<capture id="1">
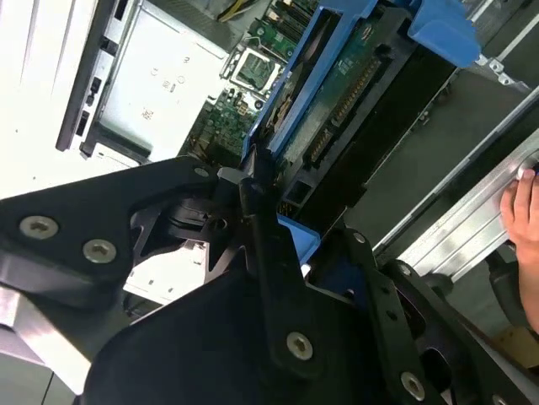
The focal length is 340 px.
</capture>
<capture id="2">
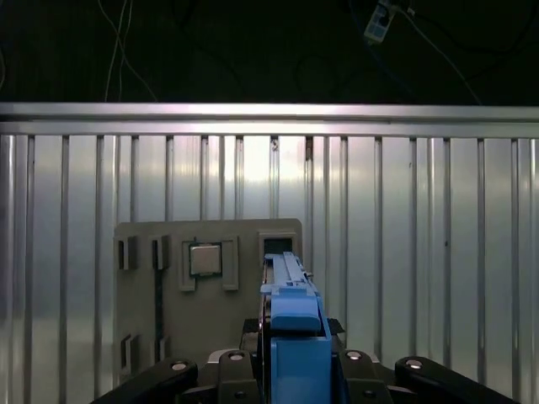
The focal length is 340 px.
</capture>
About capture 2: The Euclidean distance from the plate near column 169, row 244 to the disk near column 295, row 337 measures 27.3 cm.
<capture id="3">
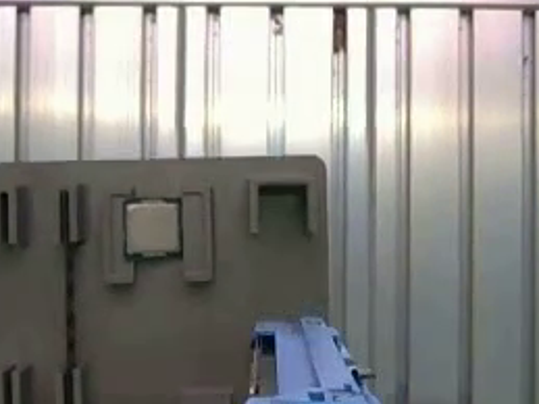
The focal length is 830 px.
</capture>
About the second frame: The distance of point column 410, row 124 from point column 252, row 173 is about 19.1 cm.
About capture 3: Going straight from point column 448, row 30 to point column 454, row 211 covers 11.5 cm.
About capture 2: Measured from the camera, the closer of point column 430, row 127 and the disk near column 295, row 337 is the disk near column 295, row 337.
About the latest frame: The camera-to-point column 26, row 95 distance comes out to 51.9 cm.
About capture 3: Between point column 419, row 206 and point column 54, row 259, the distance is 22.9 cm.
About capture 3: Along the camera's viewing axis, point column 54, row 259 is 50.6 cm out.
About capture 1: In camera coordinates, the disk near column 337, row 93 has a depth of 11.1 cm.
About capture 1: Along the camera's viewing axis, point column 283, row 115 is 15.8 cm out.
